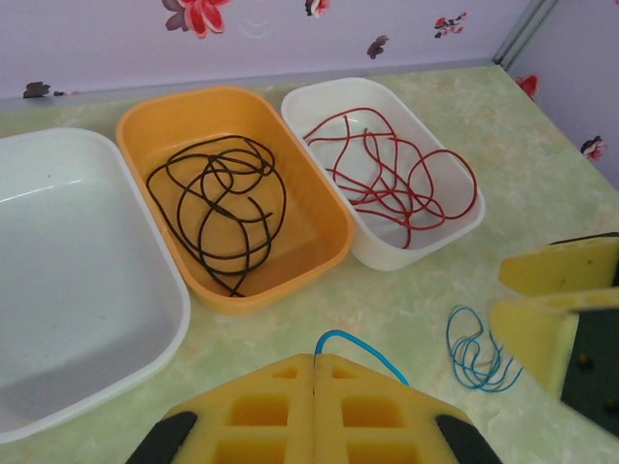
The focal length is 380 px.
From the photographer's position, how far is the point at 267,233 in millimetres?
405

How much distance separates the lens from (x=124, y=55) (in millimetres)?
467

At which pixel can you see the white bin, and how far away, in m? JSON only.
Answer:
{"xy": [334, 88], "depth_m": 0.479}

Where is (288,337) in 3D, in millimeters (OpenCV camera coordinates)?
(-20, 99, 359)

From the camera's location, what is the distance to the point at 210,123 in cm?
44.4

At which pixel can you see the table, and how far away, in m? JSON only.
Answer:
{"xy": [407, 301], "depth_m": 0.407}

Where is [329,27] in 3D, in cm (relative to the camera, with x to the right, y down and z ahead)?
(3.0, -29.8, 55.2)

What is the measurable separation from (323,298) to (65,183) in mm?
284

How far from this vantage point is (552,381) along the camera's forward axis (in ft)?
0.470

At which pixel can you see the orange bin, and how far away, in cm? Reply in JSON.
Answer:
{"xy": [134, 125], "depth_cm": 38.2}

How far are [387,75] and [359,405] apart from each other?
63.2 centimetres

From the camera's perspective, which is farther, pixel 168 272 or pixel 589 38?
pixel 589 38

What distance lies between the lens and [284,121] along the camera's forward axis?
415 millimetres

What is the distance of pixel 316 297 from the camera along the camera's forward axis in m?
0.386

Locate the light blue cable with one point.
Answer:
[471, 361]

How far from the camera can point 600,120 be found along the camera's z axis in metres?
0.649

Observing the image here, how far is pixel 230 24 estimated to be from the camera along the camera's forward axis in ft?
1.604

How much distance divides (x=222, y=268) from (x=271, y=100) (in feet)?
0.879

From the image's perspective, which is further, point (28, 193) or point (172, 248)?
point (28, 193)

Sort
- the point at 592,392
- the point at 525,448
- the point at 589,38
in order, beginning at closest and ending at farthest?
the point at 592,392 → the point at 525,448 → the point at 589,38

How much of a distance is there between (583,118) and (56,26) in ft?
2.647
